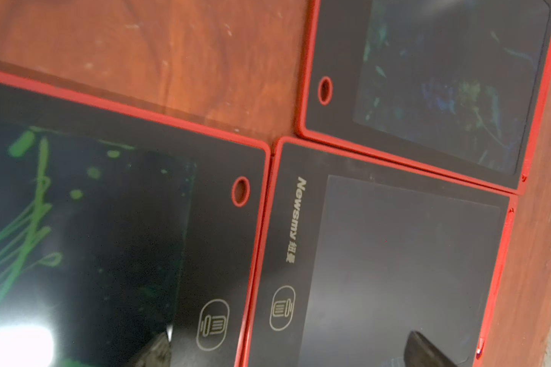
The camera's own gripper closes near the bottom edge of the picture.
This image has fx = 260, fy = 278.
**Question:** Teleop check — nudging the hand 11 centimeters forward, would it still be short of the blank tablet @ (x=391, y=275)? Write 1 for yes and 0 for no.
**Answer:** 0

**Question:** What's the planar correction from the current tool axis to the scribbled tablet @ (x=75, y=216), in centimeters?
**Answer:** Correction is 6.8 centimeters to the left and 5.0 centimeters up.

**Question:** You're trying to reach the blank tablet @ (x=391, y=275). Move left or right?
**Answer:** For the blank tablet @ (x=391, y=275), it's right.

